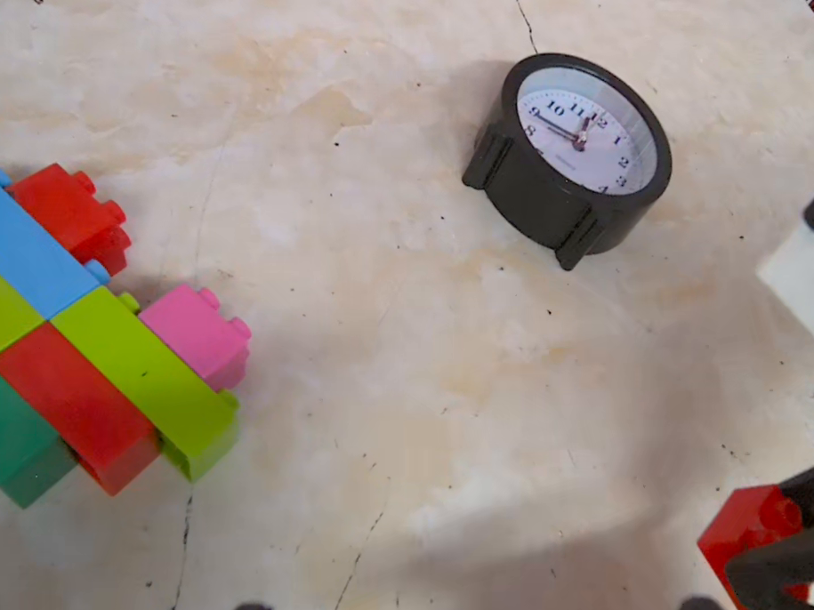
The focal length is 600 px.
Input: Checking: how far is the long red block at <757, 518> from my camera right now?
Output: 20.9 cm.
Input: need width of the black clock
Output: 9.3 cm.
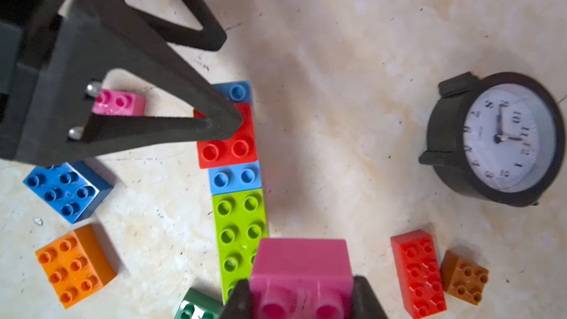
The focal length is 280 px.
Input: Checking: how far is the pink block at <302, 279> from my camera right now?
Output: 8.7 cm.
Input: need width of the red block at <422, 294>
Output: 3.6 cm.
